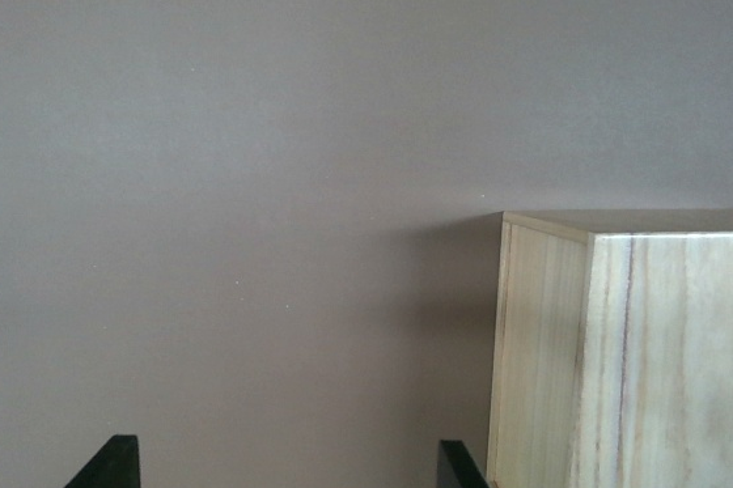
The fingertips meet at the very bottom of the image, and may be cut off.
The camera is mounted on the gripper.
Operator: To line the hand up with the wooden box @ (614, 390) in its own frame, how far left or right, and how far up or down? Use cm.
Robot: Right 23.8 cm, down 4.5 cm
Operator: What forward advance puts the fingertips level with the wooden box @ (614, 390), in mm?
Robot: 224 mm
